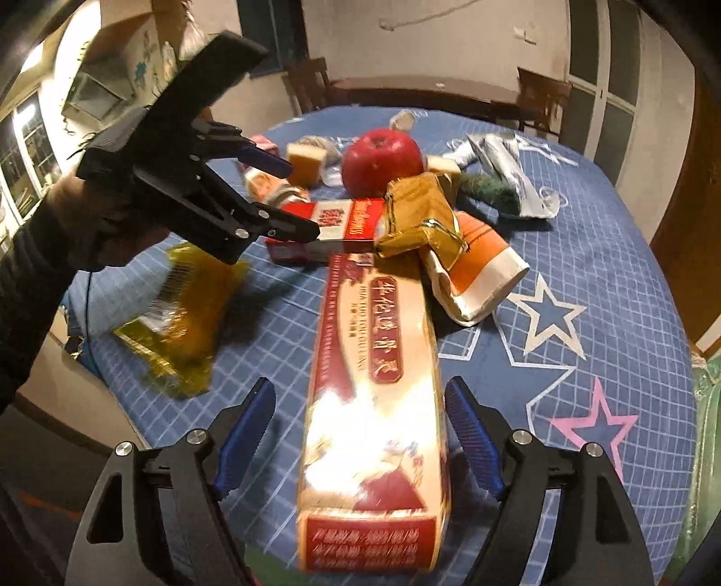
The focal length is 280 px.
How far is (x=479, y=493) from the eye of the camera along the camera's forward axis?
3.93 inches

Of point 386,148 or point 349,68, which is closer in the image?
point 386,148

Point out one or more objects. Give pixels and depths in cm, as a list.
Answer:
- blue tablecloth (586, 253): 20.5 cm

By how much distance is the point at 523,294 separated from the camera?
17.9cm

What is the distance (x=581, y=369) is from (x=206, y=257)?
0.888 ft

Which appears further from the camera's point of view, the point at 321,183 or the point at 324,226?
the point at 321,183

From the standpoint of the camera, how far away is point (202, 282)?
0.539ft

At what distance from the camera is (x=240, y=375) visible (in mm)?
157

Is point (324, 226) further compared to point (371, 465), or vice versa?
point (324, 226)

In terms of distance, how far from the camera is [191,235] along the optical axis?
0.368 ft

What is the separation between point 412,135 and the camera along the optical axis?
16.62 inches

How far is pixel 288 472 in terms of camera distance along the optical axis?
0.120 meters

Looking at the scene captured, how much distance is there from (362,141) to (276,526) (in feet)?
0.967

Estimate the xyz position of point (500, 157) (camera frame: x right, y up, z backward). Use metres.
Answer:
(0.147, 0.155, -0.231)

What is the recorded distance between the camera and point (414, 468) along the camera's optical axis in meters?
0.084

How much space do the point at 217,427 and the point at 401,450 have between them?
0.065 m

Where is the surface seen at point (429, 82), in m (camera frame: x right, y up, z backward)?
(0.357, 1.143, -1.038)

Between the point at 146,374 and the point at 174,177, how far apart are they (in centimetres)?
14.8
